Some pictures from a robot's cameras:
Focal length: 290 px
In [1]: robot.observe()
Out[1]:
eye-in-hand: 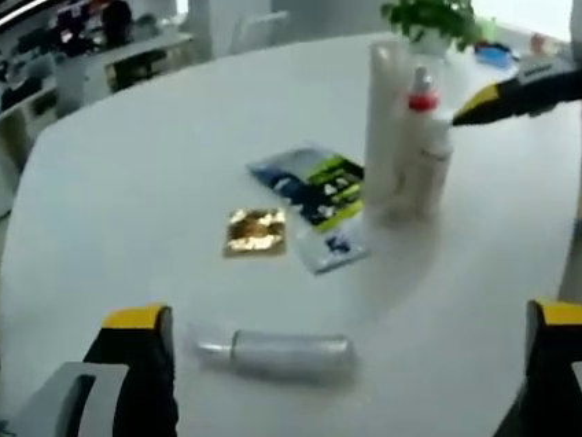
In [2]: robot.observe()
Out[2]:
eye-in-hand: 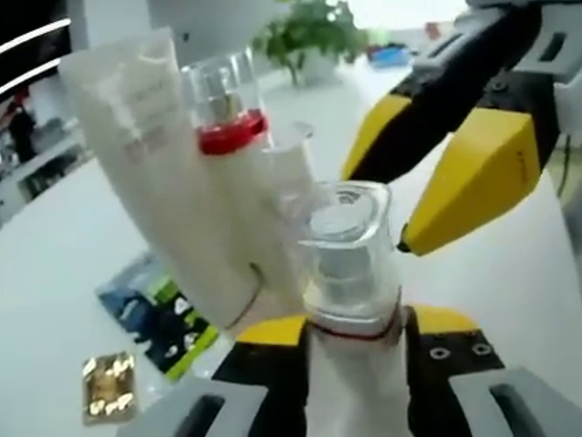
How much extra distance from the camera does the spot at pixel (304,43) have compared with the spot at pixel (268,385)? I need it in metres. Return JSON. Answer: {"answer_m": 0.712}
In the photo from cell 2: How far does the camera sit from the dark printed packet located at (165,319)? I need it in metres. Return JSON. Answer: {"answer_m": 0.215}
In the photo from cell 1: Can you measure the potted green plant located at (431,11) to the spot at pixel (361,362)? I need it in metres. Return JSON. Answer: {"answer_m": 1.025}
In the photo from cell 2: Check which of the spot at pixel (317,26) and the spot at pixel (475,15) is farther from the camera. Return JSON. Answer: {"answer": "spot at pixel (317,26)"}
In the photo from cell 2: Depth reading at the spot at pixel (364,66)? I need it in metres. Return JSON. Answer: {"answer_m": 1.071}
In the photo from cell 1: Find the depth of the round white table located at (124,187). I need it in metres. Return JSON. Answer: {"answer_m": 0.401}
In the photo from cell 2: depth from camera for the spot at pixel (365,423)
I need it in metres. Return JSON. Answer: {"answer_m": 0.125}
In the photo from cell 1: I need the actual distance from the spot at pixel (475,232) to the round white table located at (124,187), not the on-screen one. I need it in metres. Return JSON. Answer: {"answer_m": 0.482}
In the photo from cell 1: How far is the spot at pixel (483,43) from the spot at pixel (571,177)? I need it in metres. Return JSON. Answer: {"answer_m": 1.089}
